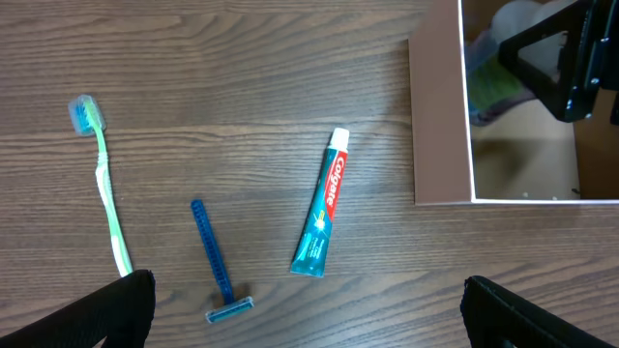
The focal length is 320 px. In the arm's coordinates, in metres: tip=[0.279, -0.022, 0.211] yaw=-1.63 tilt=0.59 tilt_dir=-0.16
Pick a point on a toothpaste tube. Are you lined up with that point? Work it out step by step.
Toothpaste tube: pixel (310, 257)
Going straight down, the gripper lands at: (293, 238)
Offset right in the image ≈ 0.017 m
Offset up in the image ≈ -0.018 m
Image right, in the arm's axes = (cos(yaw), sin(yaw)) = (cos(-1.63), sin(-1.63)) = (-0.059, -0.998)
Image up, in the arm's axes = (-sin(yaw), cos(yaw)) = (0.998, -0.059)
Move = offset right × image right + offset up × image up = 0.017 × (-0.059, -0.998) + (-0.018) × (0.998, -0.059) = (-0.019, -0.016) m
Goal = tip + move = (0.279, -0.022) + (-0.019, -0.016) = (0.260, -0.038) m
Distance to move = √((-0.019)² + (-0.016)²) = 0.025 m
Lined up (within 0.02 m)? 0.025 ≥ 0.02, so no
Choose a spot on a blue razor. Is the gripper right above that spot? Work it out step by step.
Blue razor: pixel (235, 307)
Going straight down, the gripper lands at: (293, 238)
Offset right in the image ≈ -0.052 m
Offset up in the image ≈ -0.063 m
Image right, in the arm's axes = (cos(yaw), sin(yaw)) = (cos(-1.63), sin(-1.63)) = (-0.059, -0.998)
Image up, in the arm's axes = (-sin(yaw), cos(yaw)) = (0.998, -0.059)
Move = offset right × image right + offset up × image up = -0.052 × (-0.059, -0.998) + (-0.063) × (0.998, -0.059) = (-0.060, 0.056) m
Goal = tip + move = (0.279, -0.022) + (-0.060, 0.056) = (0.219, 0.034) m
Distance to move = √((-0.060)² + 0.056²) = 0.082 m
Lined up (within 0.02 m)? 0.082 ≥ 0.02, so no
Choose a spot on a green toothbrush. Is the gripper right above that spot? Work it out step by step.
Green toothbrush: pixel (87, 119)
Going straight down, the gripper lands at: (293, 238)
Offset right in the image ≈ -0.202 m
Offset up in the image ≈ 0.111 m
Image right, in the arm's axes = (cos(yaw), sin(yaw)) = (cos(-1.63), sin(-1.63)) = (-0.059, -0.998)
Image up, in the arm's axes = (-sin(yaw), cos(yaw)) = (0.998, -0.059)
Move = offset right × image right + offset up × image up = -0.202 × (-0.059, -0.998) + 0.111 × (0.998, -0.059) = (0.123, 0.195) m
Goal = tip + move = (0.279, -0.022) + (0.123, 0.195) = (0.402, 0.173) m
Distance to move = √(0.123² + 0.195²) = 0.231 m
Lined up (within 0.02 m)? 0.231 ≥ 0.02, so no
